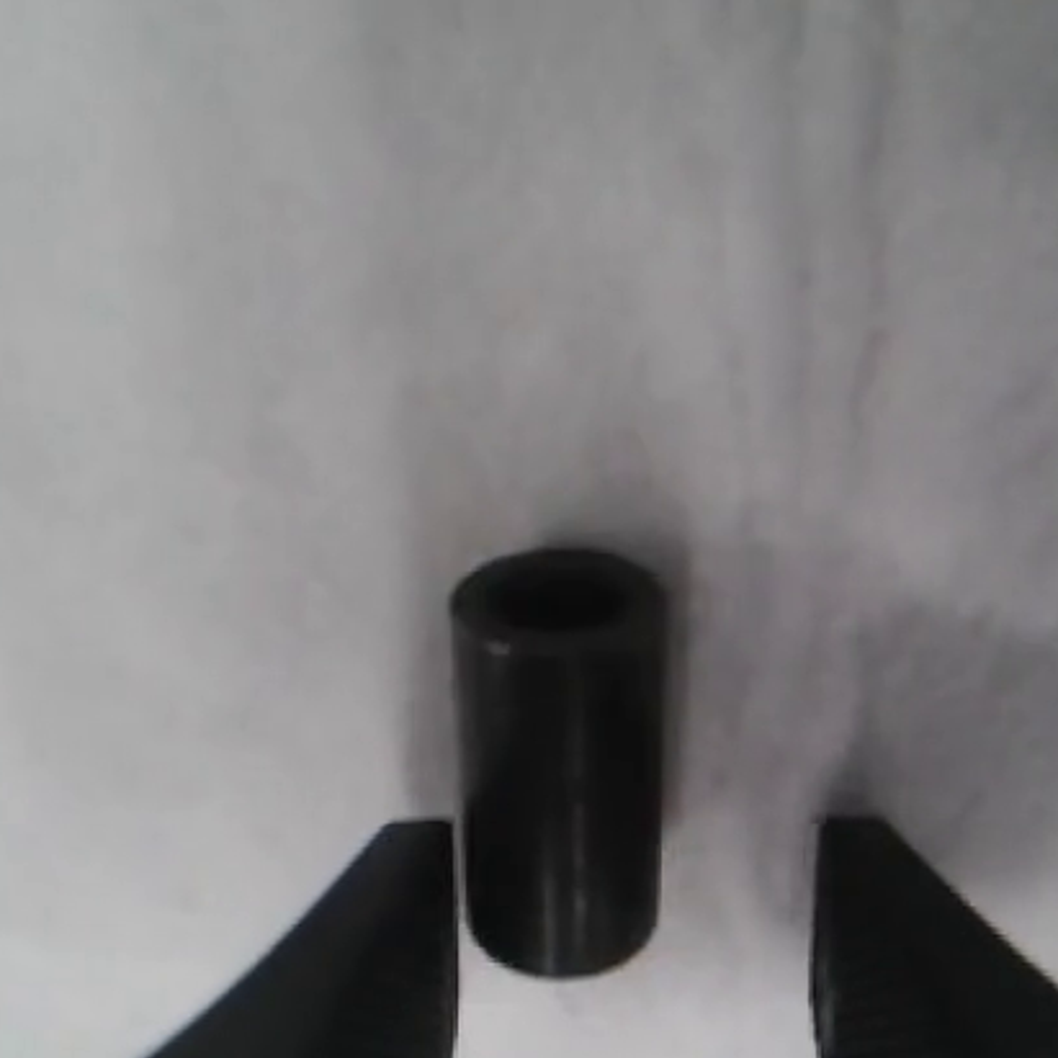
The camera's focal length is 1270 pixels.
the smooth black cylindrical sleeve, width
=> around 1.7 centimetres
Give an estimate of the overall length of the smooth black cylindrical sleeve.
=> around 3.8 centimetres
